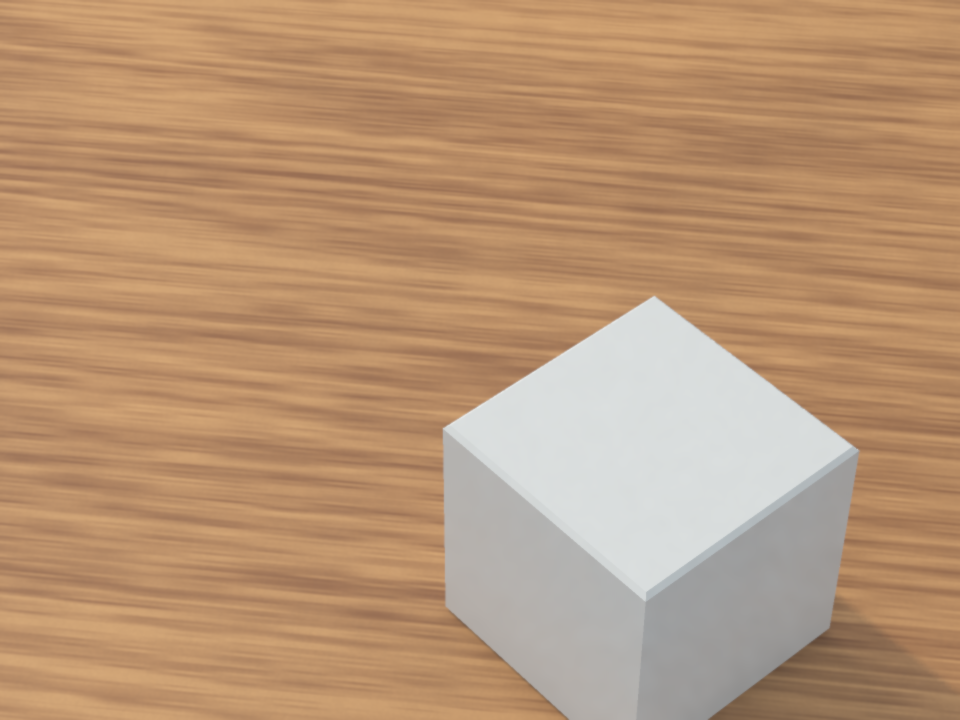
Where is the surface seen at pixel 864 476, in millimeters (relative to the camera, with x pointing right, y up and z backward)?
(78, -24, -483)

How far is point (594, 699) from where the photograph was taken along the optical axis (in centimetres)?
42.7

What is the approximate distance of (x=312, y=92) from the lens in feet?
1.868

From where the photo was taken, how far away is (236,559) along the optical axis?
0.468 meters

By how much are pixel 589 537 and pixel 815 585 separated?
5.7 cm

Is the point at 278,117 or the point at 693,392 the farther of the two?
the point at 278,117

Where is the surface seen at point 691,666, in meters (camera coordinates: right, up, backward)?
(0.037, -0.054, -0.421)

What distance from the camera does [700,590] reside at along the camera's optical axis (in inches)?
16.01

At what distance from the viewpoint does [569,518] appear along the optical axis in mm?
406

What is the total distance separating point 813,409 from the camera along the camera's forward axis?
49.6 centimetres

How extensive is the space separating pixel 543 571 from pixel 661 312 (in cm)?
5.6

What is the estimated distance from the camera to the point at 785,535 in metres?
0.418

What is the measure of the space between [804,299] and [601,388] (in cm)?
10.5

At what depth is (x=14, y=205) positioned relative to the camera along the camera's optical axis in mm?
541

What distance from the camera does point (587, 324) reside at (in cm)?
51.4

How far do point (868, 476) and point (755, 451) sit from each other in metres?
0.073

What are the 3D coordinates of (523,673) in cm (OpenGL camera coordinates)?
(0.8, -5.9, -44.5)

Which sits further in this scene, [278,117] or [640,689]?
[278,117]

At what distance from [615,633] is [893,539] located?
87 millimetres

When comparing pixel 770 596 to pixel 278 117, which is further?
pixel 278 117

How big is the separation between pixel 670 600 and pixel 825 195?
0.169 metres
